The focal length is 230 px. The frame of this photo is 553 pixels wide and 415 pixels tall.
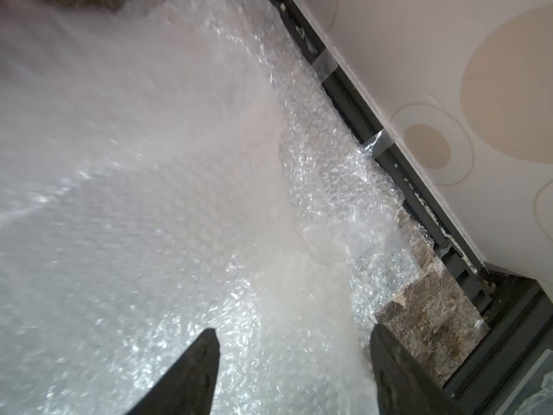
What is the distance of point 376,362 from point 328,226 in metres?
0.126

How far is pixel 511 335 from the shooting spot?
231 millimetres

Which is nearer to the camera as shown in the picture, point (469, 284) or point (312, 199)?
point (312, 199)

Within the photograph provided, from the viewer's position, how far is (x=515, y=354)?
23.0cm

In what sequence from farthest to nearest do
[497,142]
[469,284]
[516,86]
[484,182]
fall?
[469,284]
[484,182]
[497,142]
[516,86]

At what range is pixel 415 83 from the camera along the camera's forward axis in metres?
0.216

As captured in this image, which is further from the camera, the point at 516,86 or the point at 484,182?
the point at 484,182

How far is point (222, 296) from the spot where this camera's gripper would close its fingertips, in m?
0.119

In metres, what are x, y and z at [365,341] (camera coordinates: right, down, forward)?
(0.086, 0.120, 0.217)

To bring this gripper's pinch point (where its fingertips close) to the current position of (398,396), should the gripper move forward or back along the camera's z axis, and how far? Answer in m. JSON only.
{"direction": "back", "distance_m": 0.024}

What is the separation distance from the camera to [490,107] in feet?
0.567

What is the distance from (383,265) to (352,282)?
0.119 feet

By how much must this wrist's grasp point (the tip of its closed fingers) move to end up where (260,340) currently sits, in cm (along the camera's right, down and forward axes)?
(-2.1, 5.7, 10.9)

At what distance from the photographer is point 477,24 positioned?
0.490ft

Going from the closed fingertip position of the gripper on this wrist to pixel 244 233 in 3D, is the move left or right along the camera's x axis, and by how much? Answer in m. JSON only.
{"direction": "left", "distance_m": 0.033}

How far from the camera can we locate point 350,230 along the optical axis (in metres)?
0.212

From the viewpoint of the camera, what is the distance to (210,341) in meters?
0.088

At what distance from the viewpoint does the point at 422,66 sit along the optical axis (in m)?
0.201

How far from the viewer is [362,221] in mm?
213

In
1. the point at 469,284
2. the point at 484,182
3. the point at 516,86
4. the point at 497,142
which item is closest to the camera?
the point at 516,86

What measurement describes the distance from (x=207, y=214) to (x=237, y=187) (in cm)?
3.2

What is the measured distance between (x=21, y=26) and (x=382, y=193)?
0.340m

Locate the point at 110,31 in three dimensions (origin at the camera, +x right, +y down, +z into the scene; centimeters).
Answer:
(-14.3, -14.1, 21.2)

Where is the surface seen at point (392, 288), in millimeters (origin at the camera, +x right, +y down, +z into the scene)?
(116, 75, 222)

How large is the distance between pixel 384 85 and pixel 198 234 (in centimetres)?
24.1

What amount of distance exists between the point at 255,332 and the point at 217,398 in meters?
0.056
